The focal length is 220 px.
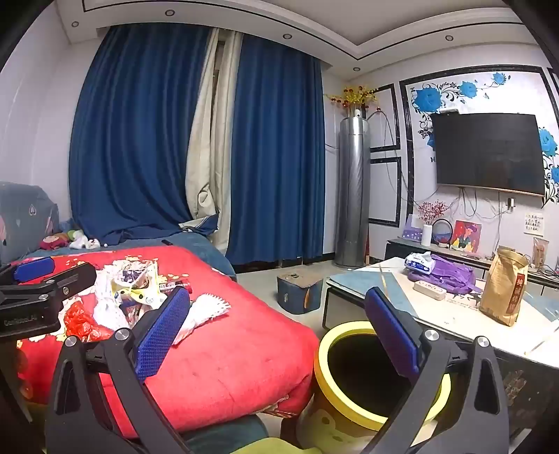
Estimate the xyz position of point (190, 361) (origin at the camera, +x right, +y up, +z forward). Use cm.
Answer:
(-11.3, -17.2, 22.3)

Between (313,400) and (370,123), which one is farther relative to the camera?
(370,123)

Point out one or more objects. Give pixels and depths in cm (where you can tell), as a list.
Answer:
- yellow-rimmed bin (367, 381): 37.9 cm
- low table (454, 311)

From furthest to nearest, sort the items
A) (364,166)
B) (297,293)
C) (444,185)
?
(364,166) > (444,185) > (297,293)

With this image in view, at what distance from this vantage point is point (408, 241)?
178.8 cm

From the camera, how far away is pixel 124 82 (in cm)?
121.6

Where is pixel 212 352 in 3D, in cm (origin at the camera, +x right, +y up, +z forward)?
(-8.9, -16.8, 24.8)

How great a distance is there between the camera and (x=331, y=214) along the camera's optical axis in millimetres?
2580

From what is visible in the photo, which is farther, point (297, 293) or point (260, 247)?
point (260, 247)

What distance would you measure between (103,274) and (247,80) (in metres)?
2.213

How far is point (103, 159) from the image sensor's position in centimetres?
125.8

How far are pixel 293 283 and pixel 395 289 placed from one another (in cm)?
71.9

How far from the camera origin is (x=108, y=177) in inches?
51.37

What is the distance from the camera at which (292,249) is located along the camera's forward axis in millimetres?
2375

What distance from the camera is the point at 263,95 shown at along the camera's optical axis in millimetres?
1940

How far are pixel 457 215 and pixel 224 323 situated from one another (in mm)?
2173

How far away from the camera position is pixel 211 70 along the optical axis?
1599 mm

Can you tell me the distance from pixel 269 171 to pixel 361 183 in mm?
1042
